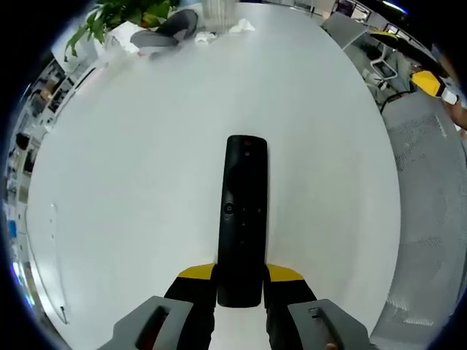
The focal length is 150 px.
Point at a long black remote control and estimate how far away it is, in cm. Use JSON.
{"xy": [244, 205], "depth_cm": 11.3}
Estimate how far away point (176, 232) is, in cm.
12.8
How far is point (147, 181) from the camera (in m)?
0.139
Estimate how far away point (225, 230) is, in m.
0.109
